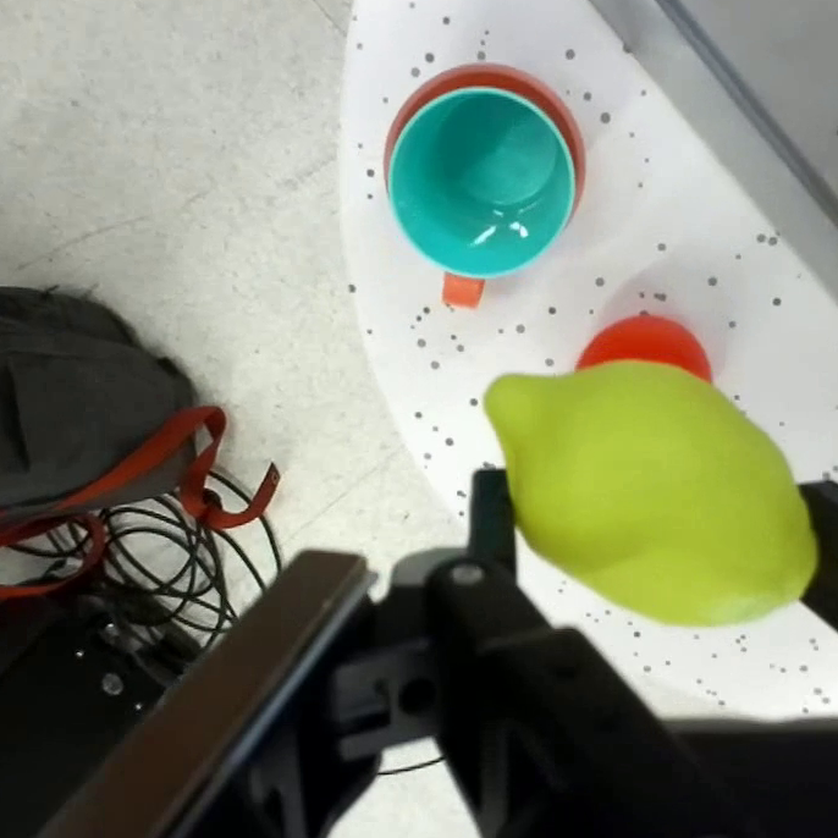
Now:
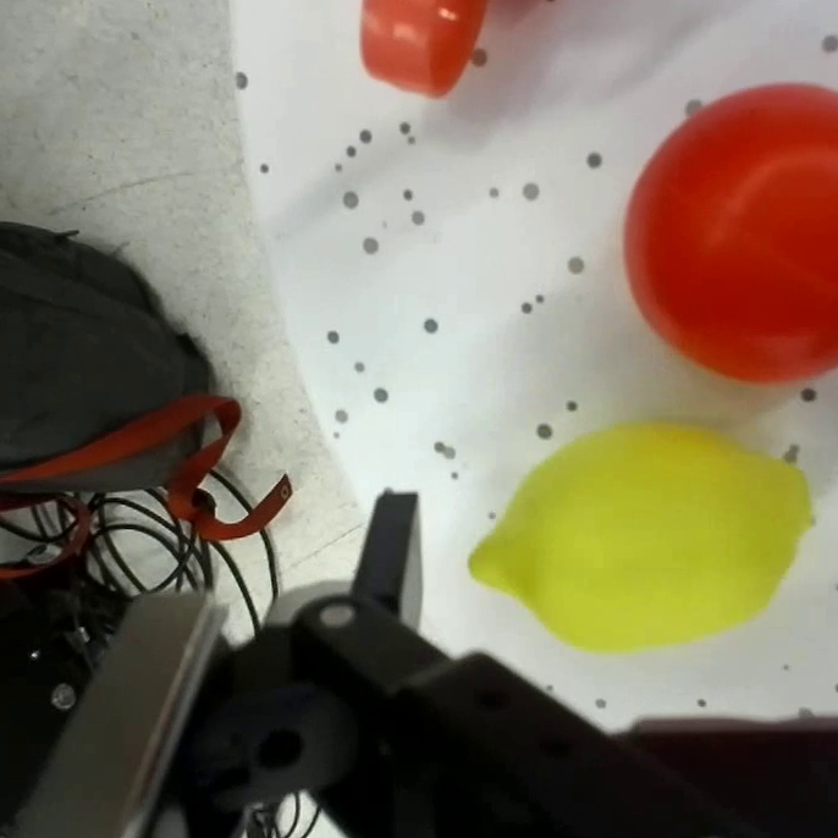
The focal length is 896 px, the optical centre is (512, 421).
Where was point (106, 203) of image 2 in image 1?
[71, 252]
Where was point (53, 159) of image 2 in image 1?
[13, 220]
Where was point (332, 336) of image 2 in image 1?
[414, 413]
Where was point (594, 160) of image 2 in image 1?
[549, 309]
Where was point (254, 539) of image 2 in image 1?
[254, 521]
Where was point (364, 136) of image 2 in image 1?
[422, 308]
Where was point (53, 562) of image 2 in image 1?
[78, 572]
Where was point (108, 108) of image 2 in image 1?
[58, 169]
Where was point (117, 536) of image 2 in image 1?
[127, 540]
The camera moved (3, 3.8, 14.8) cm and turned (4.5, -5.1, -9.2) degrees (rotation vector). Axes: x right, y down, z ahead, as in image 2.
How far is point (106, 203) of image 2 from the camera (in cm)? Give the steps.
In image 1: (71, 252)
Lens distortion: small
With the camera's turn undone = (71, 252) rotated by (-4.5, 5.1, 9.2) degrees = (196, 270)
Shift in x = 196 − 106 = 90 px
Pixels from centre = 196 − 512 = -316 px
Depth = (focal length × move right − pixels from centre × move ahead) ÷ shift = (896 × 3 − (-316) × 14.8) ÷ 90 = (2688 − (-4676.8)) ÷ 90 = 7364.8 ÷ 90 = 81.8 cm
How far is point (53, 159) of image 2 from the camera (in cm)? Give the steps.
In image 1: (13, 220)
Lens distortion: small
With the camera's turn undone = (13, 220) rotated by (-4.5, 5.1, 9.2) degrees = (150, 233)
Shift in x = 150 − 53 = 97 px
Pixels from centre = 150 − 512 = -362 px
Depth = (focal length × move right − pixels from centre × move ahead) ÷ shift = (896 × 3 − (-362) × 14.8) ÷ 97 = (2688 − (-5357.6)) ÷ 97 = 8045.6 ÷ 97 = 82.9 cm
